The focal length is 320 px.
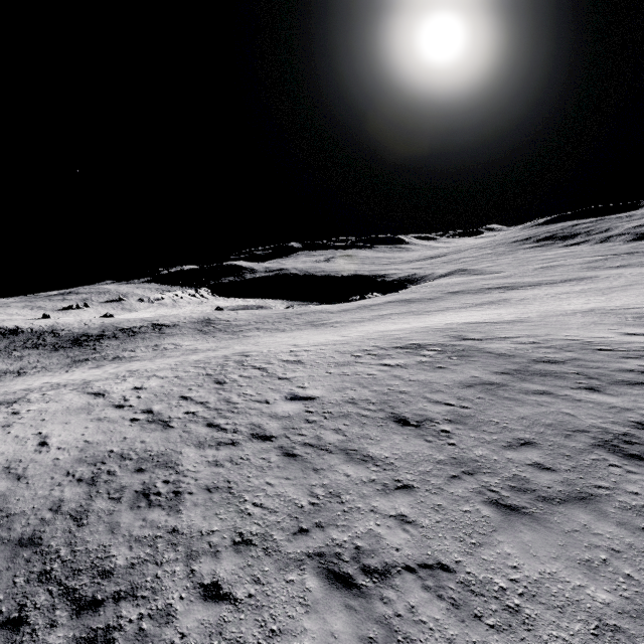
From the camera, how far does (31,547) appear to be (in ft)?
24.6

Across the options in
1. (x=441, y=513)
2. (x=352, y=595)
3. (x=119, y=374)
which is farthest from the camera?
(x=119, y=374)

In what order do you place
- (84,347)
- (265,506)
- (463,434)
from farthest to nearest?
(84,347) > (463,434) > (265,506)

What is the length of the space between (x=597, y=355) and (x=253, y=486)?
53.6 feet

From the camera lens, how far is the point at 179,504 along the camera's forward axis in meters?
8.42

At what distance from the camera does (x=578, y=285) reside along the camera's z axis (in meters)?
48.3

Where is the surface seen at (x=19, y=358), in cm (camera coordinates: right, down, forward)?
(-4839, 588, 5153)

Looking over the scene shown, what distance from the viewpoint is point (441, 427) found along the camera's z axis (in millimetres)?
10734

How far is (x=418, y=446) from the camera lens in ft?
32.4

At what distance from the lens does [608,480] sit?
775 centimetres

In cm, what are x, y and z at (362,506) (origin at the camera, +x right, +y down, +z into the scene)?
(99, 446, 779)

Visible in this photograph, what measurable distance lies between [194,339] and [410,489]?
47.3 meters

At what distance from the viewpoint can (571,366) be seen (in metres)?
14.2

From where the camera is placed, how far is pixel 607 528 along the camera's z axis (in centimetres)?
655

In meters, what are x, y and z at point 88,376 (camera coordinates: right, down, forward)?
(-18.50, 4.34, 25.47)

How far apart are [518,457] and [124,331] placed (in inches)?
2630

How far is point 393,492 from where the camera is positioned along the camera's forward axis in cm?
812

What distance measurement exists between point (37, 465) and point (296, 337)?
26836 millimetres

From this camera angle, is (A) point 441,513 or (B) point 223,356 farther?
(B) point 223,356

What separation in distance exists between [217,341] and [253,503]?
4048 centimetres

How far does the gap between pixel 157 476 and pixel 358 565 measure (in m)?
6.49

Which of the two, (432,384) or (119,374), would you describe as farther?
(119,374)

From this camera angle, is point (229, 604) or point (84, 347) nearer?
point (229, 604)
